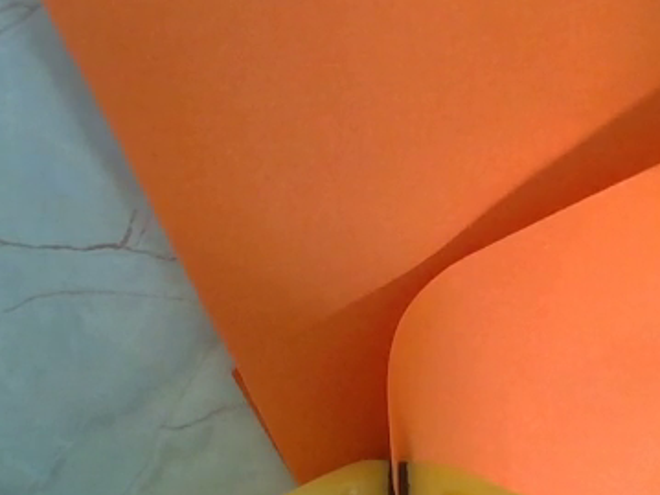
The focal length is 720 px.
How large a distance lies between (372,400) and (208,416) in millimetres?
20

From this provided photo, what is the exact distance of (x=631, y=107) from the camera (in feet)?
0.297

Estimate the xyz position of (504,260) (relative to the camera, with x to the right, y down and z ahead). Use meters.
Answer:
(0.022, 0.002, 0.091)

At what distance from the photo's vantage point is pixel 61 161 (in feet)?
0.242

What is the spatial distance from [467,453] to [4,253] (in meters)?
0.061

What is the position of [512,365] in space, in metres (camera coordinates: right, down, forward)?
(0.024, 0.016, 0.095)

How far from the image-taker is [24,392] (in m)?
0.079

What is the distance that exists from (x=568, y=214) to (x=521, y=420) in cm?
2.9

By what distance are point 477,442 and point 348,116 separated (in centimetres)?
4.7

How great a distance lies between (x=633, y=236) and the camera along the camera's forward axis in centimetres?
9.5

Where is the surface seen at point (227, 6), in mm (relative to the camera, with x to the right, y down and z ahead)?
(-10, -24, 74)

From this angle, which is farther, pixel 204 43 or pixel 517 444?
pixel 517 444

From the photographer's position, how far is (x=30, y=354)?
0.255 ft

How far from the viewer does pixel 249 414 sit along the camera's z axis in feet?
0.284

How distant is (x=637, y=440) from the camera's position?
10.5 cm

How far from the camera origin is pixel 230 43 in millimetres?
75

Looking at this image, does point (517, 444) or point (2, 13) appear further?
point (517, 444)

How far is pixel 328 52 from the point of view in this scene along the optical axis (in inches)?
3.07
